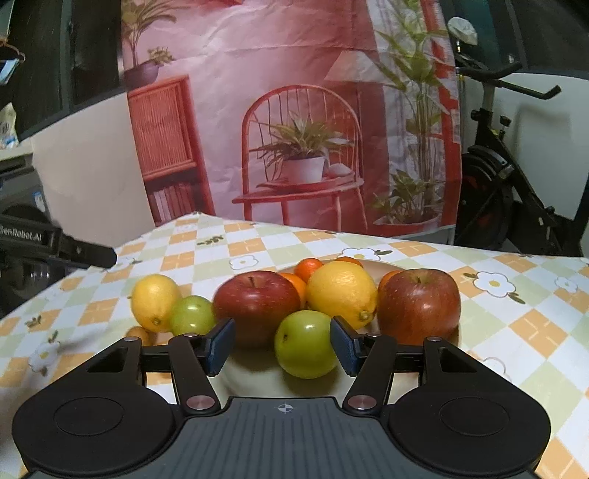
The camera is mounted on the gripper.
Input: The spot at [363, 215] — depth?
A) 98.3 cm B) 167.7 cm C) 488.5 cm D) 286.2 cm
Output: A
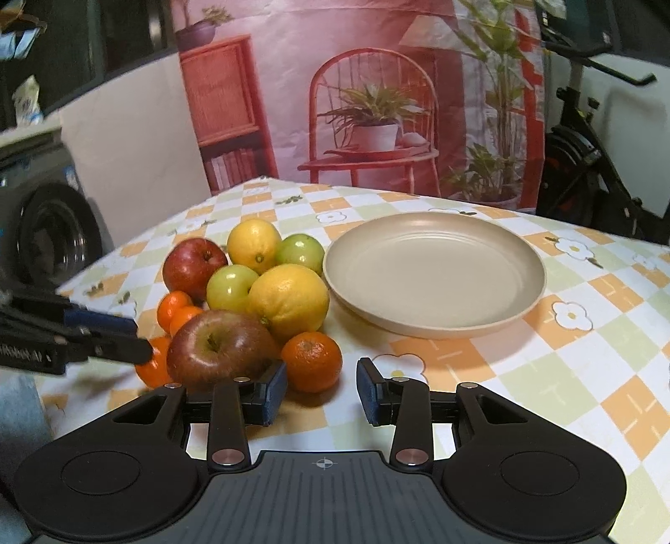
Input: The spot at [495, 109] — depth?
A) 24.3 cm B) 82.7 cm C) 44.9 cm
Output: B
